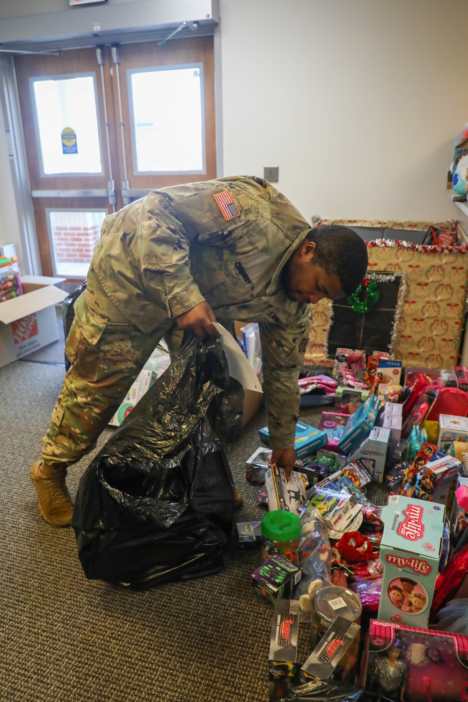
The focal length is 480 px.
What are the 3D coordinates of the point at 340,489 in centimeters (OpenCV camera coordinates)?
(35, 46, 159)

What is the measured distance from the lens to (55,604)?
130cm

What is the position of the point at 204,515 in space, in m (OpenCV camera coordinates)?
(-0.08, 0.45, 1.31)

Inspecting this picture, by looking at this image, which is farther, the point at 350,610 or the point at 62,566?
the point at 62,566

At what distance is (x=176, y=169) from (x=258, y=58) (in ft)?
2.92

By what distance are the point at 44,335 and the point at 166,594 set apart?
2.24 metres

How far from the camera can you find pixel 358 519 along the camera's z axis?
4.72 feet

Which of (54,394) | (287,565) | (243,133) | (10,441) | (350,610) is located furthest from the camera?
(243,133)

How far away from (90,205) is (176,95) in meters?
1.04

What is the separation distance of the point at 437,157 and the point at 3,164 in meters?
3.08

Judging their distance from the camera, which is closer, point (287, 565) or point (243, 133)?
point (287, 565)

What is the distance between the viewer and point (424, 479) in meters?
1.52

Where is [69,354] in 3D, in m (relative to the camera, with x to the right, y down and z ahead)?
(-0.50, 0.01, 1.47)

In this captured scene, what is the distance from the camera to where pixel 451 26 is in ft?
8.40

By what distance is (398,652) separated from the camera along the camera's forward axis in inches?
37.8

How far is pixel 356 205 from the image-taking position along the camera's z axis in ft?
9.85

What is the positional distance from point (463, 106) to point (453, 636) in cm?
270

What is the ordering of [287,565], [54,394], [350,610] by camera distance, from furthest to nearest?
[54,394]
[287,565]
[350,610]

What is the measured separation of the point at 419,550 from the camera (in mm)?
1008

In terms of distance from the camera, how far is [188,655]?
3.80ft

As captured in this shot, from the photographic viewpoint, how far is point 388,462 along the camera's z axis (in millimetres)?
1862

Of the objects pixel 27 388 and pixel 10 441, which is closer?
pixel 10 441

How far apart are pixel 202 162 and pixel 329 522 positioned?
2693 millimetres
